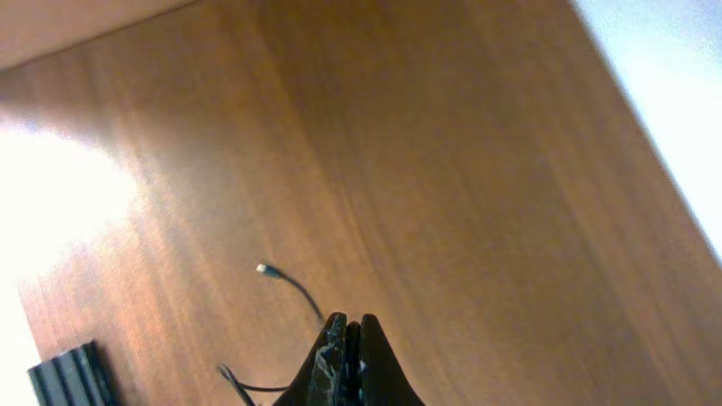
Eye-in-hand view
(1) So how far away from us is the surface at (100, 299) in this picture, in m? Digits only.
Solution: 0.423
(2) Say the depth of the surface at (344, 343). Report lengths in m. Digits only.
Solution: 0.074
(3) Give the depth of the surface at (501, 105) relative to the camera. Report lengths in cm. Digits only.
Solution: 48.7
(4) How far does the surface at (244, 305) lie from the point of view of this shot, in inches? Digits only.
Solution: 17.0
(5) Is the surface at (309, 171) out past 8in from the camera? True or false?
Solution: true
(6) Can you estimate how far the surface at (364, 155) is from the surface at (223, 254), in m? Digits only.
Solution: 0.210
